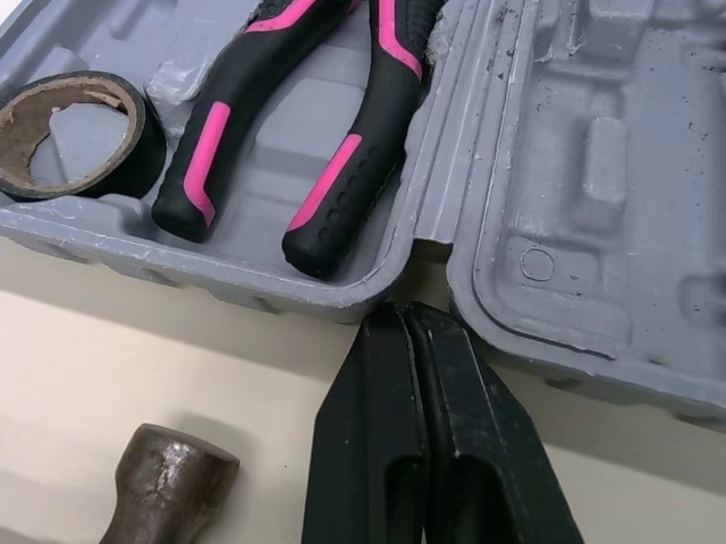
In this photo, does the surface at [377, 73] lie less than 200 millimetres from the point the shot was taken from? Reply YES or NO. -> YES
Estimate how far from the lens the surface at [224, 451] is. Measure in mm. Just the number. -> 90
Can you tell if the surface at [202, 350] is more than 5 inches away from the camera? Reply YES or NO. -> NO
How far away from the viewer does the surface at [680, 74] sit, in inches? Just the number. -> 4.5
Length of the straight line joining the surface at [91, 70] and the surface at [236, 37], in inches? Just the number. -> 1.7
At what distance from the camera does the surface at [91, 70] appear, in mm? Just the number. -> 123
